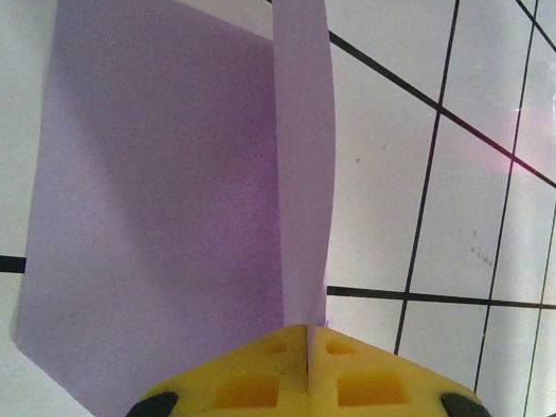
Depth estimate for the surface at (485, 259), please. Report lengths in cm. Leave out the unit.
26.6
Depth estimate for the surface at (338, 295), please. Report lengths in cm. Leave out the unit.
18.1
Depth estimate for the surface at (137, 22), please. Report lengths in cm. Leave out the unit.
11.8
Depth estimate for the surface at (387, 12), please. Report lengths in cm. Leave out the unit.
18.3
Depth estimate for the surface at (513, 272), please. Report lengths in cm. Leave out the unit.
29.6
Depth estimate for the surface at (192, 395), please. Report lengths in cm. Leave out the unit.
6.5
